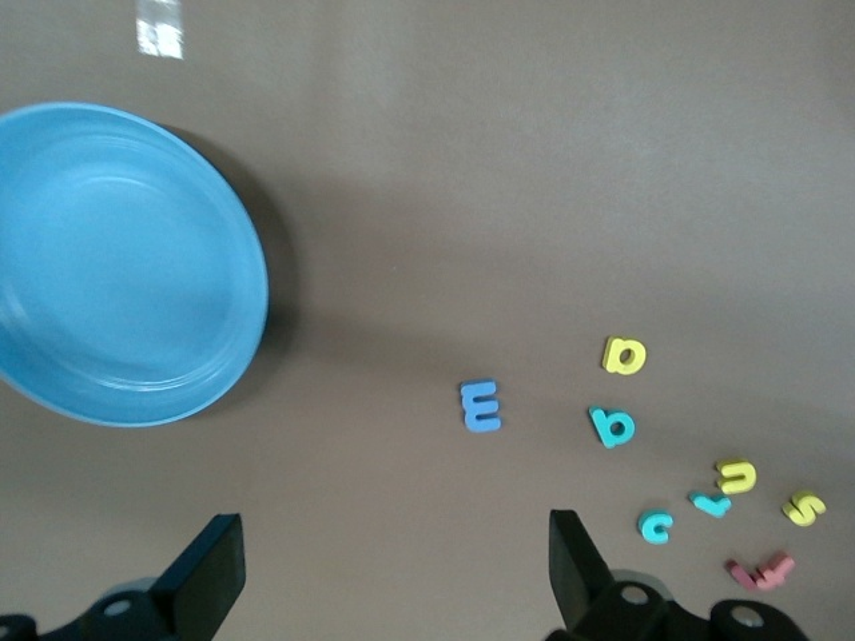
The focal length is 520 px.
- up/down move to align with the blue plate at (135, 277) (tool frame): 7.9cm up
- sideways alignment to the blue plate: 18.1cm left
